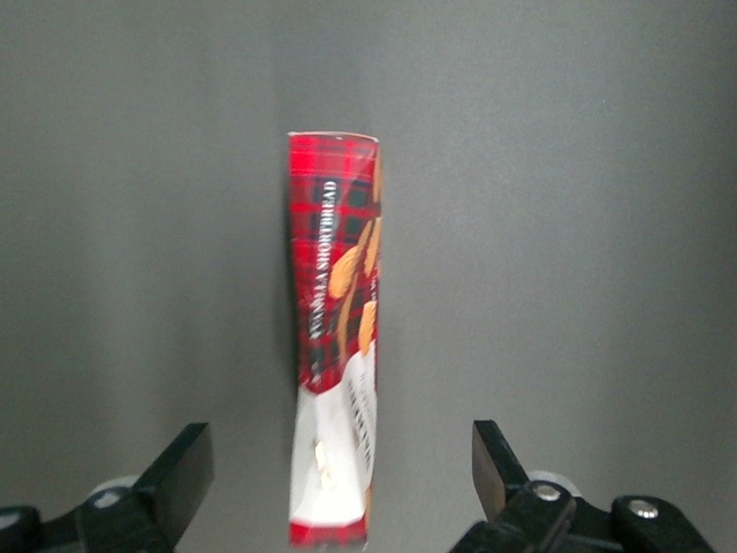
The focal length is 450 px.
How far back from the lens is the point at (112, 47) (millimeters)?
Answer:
295 millimeters.
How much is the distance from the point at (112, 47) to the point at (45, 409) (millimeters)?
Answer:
259 millimeters.
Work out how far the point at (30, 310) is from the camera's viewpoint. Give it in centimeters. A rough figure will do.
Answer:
32 centimeters.
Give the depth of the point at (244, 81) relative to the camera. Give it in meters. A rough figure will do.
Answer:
0.30 meters.
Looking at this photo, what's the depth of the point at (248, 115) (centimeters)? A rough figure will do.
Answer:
30 centimeters.
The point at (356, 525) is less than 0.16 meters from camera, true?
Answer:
No.
